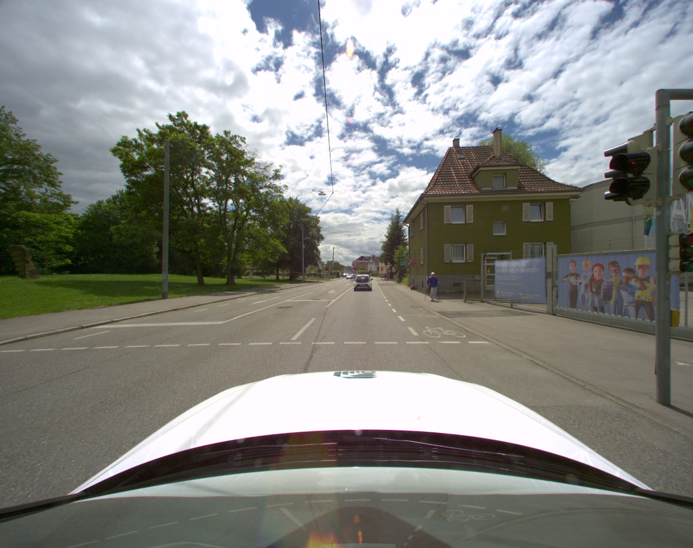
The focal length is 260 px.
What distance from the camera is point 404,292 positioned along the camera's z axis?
66.5 feet

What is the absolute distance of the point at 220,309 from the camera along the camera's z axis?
40.9ft

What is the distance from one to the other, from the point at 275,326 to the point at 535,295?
9.36 m

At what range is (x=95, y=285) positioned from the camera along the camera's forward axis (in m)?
20.0

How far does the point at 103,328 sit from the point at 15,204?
53.1 metres

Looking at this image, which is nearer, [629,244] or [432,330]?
[432,330]

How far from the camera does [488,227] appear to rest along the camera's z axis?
18300 mm

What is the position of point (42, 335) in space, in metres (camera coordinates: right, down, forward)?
(-8.72, 1.76, 7.31)

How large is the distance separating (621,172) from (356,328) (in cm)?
597

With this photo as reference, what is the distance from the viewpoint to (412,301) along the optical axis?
1447 centimetres

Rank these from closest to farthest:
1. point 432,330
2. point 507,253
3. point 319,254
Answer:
point 432,330 → point 507,253 → point 319,254

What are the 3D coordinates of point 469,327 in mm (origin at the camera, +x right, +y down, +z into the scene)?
(3304, 1508, 7274)

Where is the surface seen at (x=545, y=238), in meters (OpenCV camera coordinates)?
(13.51, -2.31, 18.01)

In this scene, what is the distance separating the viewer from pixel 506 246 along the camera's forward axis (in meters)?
18.2

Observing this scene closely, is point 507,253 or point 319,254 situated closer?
point 507,253

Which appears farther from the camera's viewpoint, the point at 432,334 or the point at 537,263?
the point at 537,263

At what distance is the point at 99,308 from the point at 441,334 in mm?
15058

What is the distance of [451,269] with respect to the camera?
60.8 ft

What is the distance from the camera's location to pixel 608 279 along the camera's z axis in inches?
285

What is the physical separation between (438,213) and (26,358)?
63.6 feet

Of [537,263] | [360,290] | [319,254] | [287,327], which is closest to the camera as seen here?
[287,327]

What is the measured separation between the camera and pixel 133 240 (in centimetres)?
2263

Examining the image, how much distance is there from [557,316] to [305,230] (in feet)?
146
